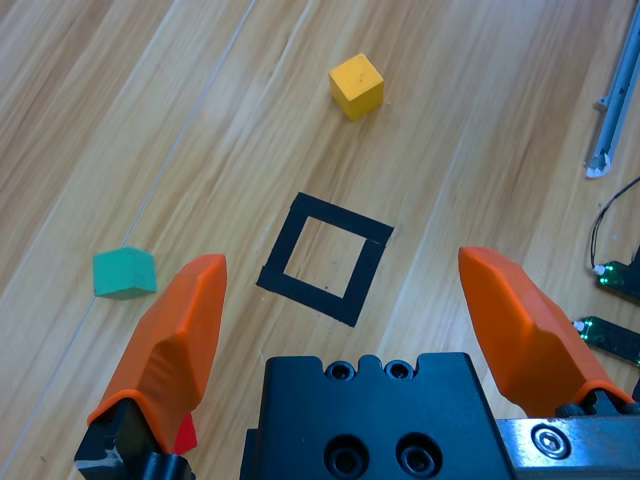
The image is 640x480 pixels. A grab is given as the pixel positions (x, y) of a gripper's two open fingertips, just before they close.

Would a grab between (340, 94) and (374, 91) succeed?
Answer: No

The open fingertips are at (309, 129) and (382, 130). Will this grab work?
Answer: No

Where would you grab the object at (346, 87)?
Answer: [[320, 111], [394, 79]]

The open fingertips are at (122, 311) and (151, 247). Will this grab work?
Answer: Yes

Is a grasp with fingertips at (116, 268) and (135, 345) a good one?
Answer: No

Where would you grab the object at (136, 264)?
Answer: [[119, 318], [143, 236]]

